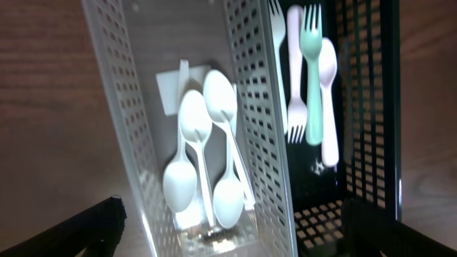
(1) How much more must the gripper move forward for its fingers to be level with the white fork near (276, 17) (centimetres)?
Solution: Around 20.1 centimetres to go.
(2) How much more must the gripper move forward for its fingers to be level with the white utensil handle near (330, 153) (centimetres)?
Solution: Around 18.3 centimetres to go.
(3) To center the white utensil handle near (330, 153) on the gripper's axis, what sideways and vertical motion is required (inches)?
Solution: It's 5.1 inches right and 3.5 inches down in the gripper's frame.
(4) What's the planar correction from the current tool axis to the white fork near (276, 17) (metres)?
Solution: The sideways and vertical offset from the gripper's axis to the white fork near (276, 17) is 0.050 metres right and 0.070 metres up.
